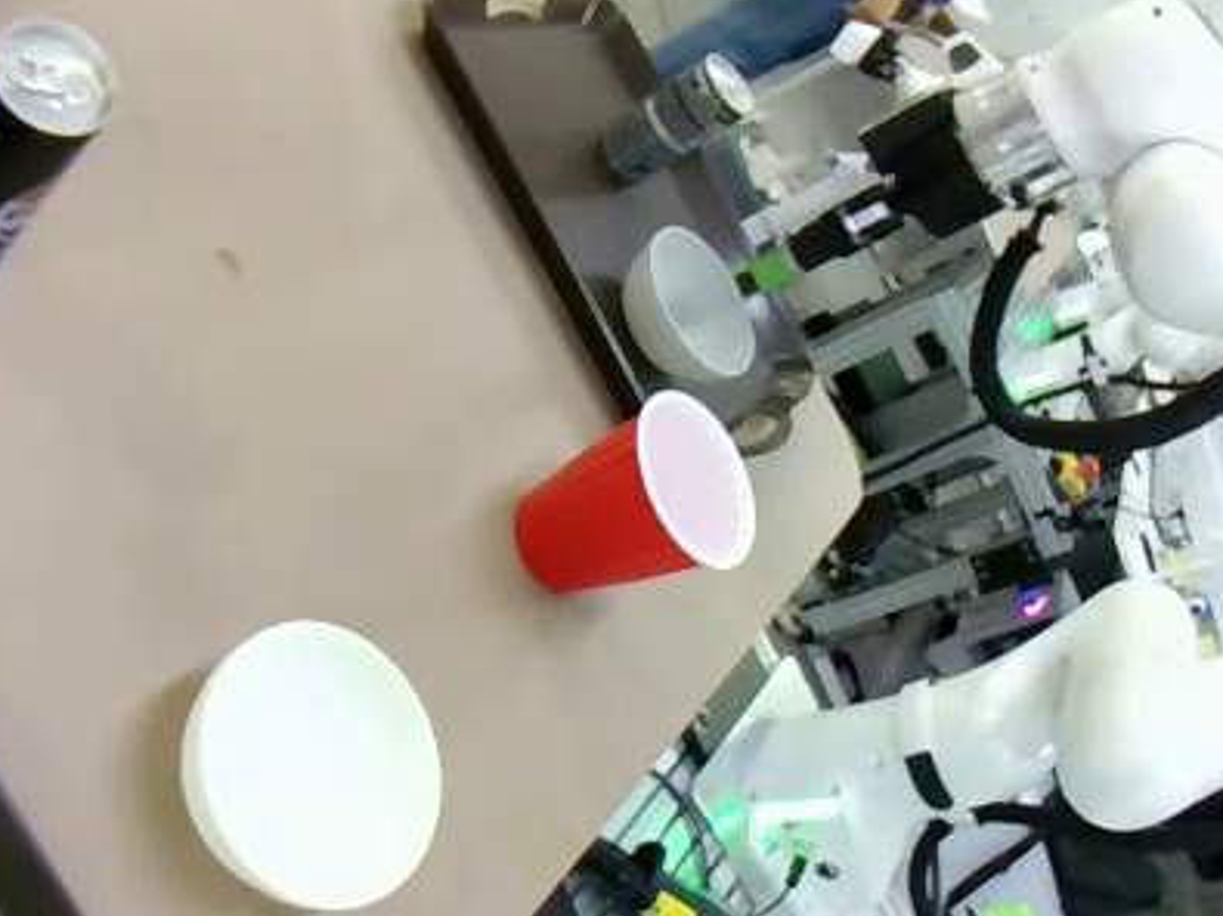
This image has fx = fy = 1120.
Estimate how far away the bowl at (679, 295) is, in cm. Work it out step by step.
Real size ≈ 10.5 cm
Edges: (655, 236), (713, 380)
Size in the image = √((713 - 655)² + (380 - 236)²) = 155 px
Distance from the camera = focal length × real size / size in the image = 1120 × 10.5 / 155 = 75.9 cm
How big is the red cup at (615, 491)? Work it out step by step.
Real size ≈ 12.4 cm
Edges: (519, 507), (743, 472)
Size in the image = √((743 - 519)² + (507 - 472)²) = 227 px
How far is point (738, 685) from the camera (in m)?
1.01
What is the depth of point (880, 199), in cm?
69.1
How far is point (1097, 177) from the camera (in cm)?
61.5
